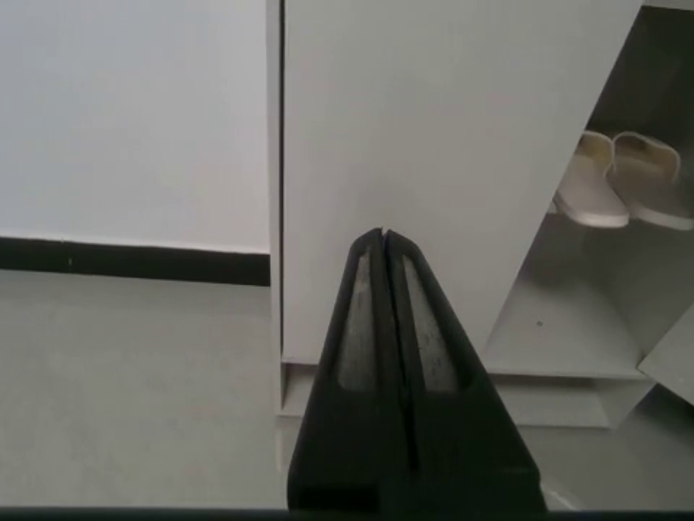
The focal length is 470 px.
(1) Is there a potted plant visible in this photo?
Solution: No, there is not.
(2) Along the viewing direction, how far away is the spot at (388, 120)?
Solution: 14.5 in
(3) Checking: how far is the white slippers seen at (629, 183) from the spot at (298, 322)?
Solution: 16.1 in
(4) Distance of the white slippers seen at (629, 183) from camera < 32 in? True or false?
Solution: true
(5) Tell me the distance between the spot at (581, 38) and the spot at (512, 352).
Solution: 16.4 in
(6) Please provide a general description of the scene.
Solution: A black gripper with its two fingers closed together points towards a white cabinet standing on a pale, glossy floor. The right side of the cabinet is open, revealing a pair of light-coloured slippers above an empty lower compartment. To the left is a plain white wall with a dark baseboard.
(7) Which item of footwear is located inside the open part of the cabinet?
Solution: A pair of light-coloured slippers.
